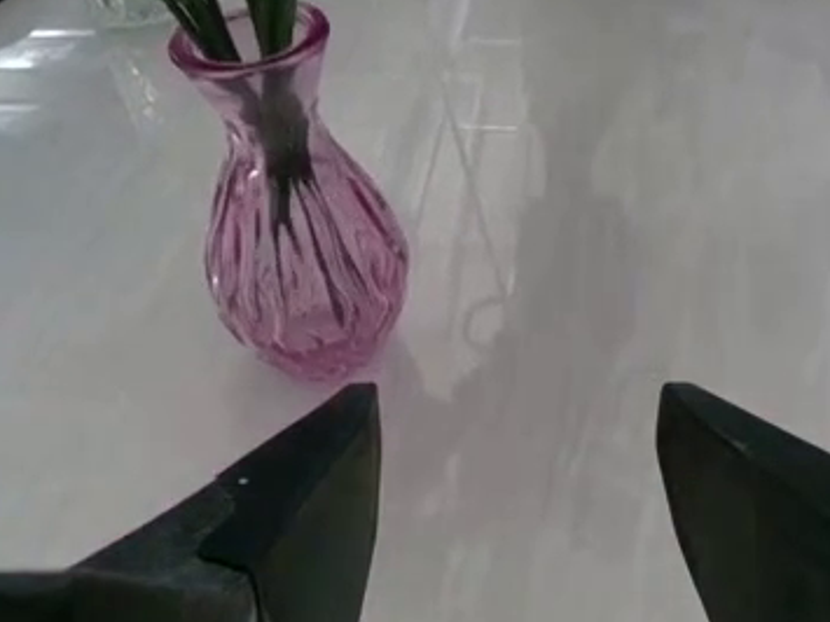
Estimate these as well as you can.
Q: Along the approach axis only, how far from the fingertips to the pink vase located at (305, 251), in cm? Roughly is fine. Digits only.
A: 10
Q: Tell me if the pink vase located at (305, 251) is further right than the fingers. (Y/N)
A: N
